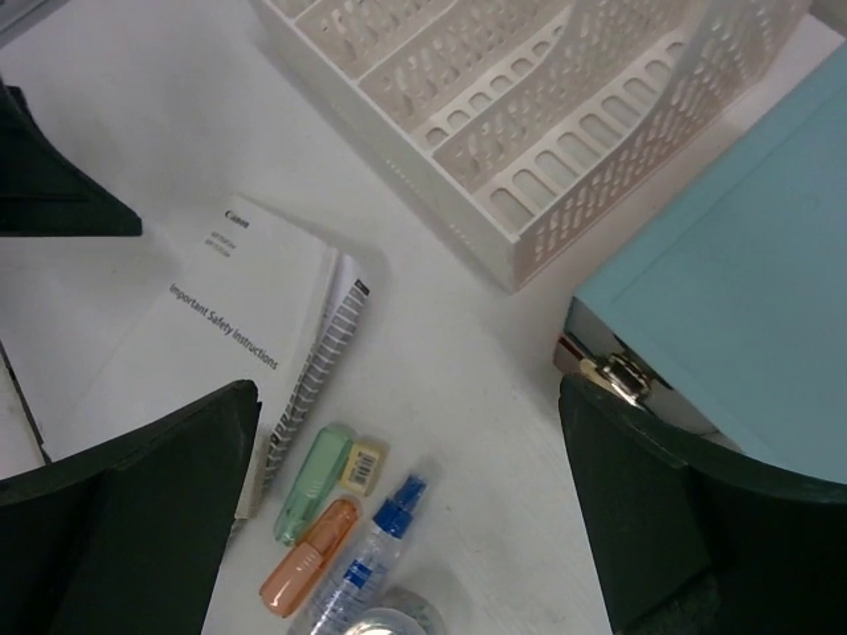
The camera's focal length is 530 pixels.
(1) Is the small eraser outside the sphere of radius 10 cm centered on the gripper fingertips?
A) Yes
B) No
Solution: A
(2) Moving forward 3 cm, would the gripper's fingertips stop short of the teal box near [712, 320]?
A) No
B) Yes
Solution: B
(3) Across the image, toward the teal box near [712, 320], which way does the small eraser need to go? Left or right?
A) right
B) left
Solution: A
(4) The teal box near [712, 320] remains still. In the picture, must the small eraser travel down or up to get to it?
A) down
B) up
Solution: B
